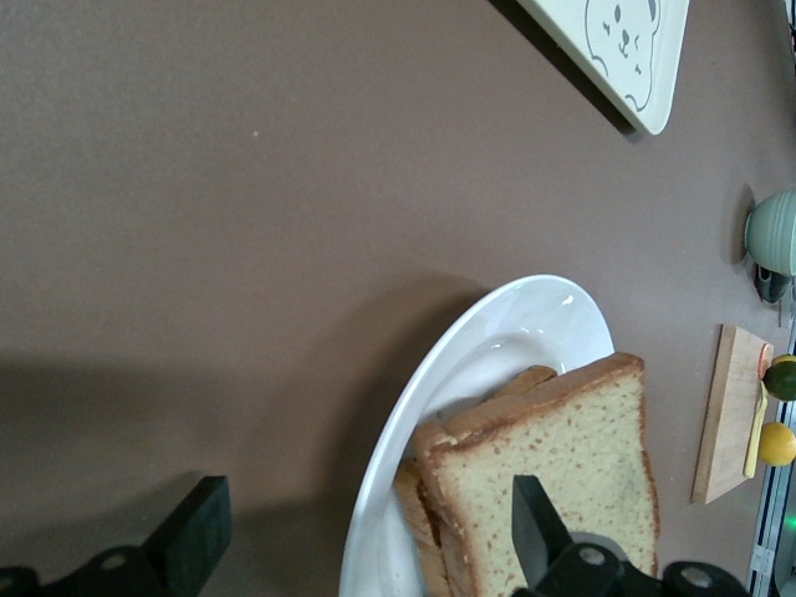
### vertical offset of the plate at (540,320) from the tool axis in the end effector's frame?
up: 4.7 cm

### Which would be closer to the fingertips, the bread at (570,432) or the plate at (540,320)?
bread

